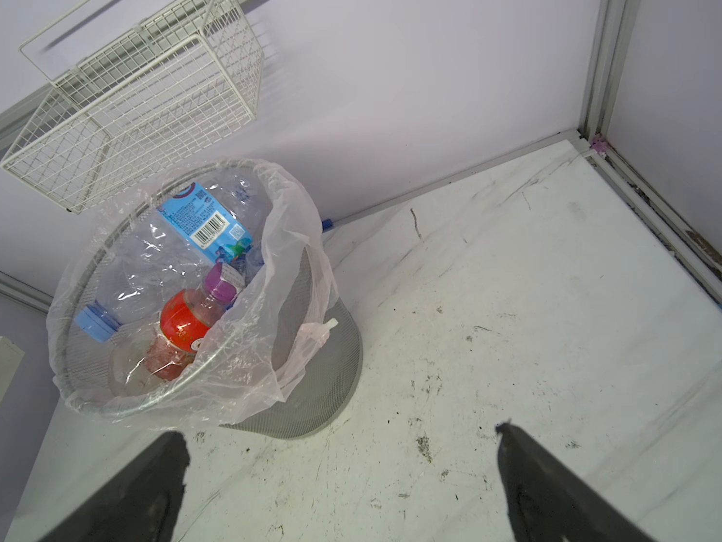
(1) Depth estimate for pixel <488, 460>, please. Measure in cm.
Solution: 38.6 cm
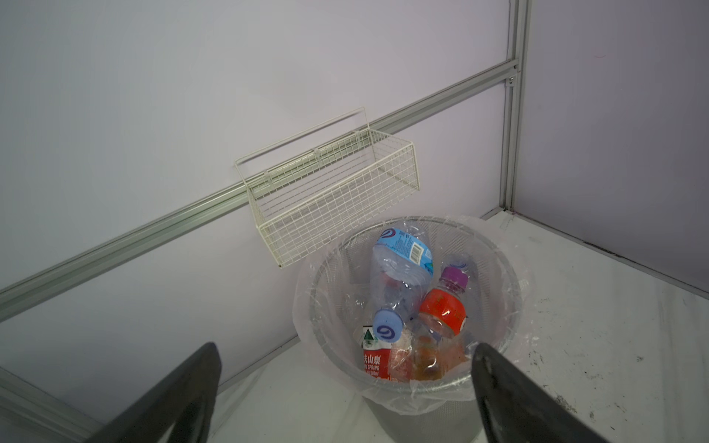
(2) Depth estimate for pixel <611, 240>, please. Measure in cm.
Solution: 62.3 cm
